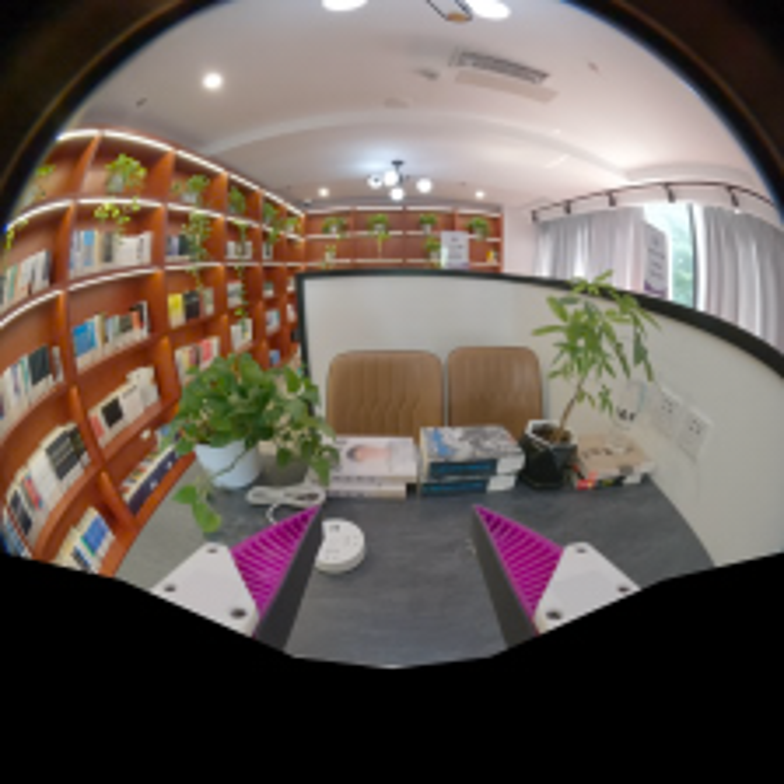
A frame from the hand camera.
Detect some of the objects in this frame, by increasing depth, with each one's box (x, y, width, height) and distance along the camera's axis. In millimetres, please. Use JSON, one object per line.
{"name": "white round device", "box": [315, 518, 49, 56], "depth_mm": 434}
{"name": "green potted plant", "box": [172, 354, 164, 178], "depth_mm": 471}
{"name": "green potted plant", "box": [522, 270, 136, 216], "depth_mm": 529}
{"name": "book", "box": [416, 472, 102, 25], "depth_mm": 593}
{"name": "book", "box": [420, 424, 105, 56], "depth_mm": 595}
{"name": "book", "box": [574, 434, 80, 46], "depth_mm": 598}
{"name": "book", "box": [329, 438, 91, 48], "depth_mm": 632}
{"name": "brown leather chair", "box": [326, 350, 118, 91], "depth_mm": 1084}
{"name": "brown leather chair", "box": [448, 346, 94, 92], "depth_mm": 1174}
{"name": "green potted plant", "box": [172, 175, 38, 31], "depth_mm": 1449}
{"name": "green potted plant", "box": [228, 186, 17, 28], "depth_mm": 2149}
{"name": "green potted plant", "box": [466, 217, 24, 21], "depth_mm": 4237}

